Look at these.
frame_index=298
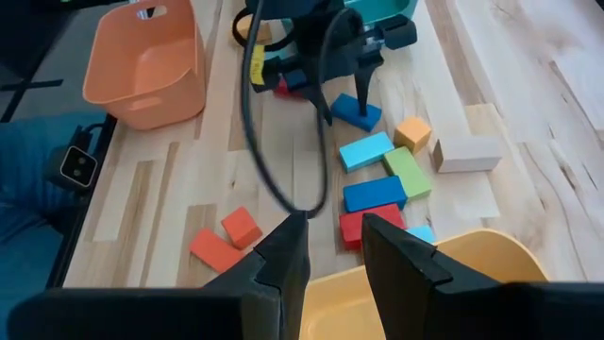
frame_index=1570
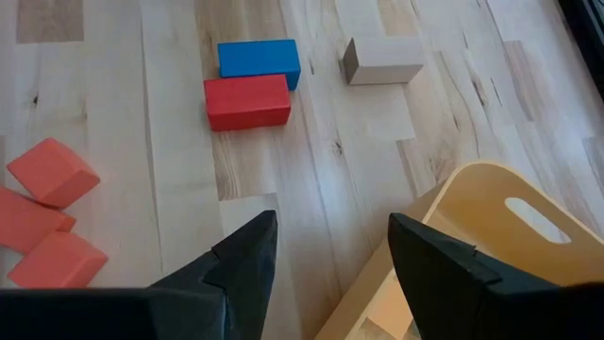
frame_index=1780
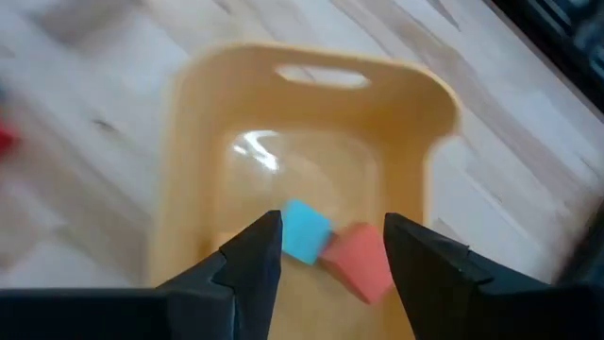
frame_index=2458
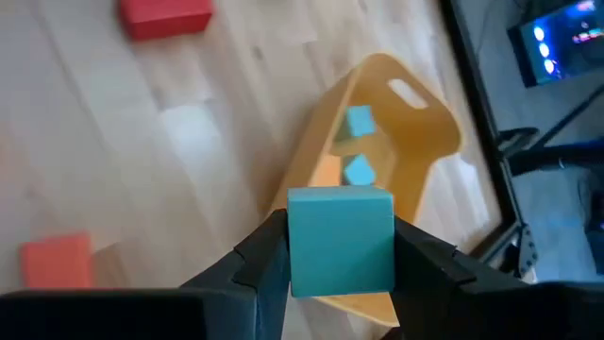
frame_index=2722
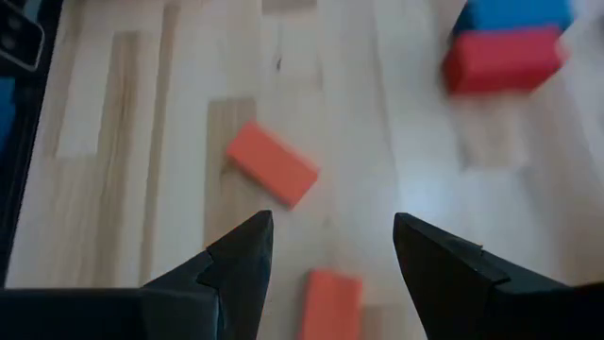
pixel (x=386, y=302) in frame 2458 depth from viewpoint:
25.6 centimeters.
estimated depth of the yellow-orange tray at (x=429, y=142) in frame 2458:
31.7 centimeters.
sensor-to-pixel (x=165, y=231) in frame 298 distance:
36.1 centimeters.
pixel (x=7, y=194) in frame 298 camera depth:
66.8 centimeters.
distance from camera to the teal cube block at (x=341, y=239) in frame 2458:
8.5 centimeters.
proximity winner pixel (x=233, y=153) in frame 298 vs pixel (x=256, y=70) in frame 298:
Pixel (x=256, y=70) in frame 298.
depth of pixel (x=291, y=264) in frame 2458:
8.5 centimeters.
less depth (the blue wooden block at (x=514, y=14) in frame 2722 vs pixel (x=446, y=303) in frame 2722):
Pixel (x=446, y=303) in frame 2722.
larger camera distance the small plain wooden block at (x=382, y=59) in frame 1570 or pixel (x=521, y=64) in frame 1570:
Pixel (x=521, y=64) in frame 1570.
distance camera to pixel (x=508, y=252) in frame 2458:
43.7 centimeters.
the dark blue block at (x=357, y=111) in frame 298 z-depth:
38.7 centimeters.
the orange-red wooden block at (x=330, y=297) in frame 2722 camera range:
17.9 centimeters.
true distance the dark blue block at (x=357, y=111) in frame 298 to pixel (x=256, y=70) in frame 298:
13.4 centimeters.
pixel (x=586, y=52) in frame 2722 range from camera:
21.5 centimeters.
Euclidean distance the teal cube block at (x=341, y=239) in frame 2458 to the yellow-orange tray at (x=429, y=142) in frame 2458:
26.5 centimeters.
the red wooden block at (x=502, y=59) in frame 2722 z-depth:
18.9 centimeters.
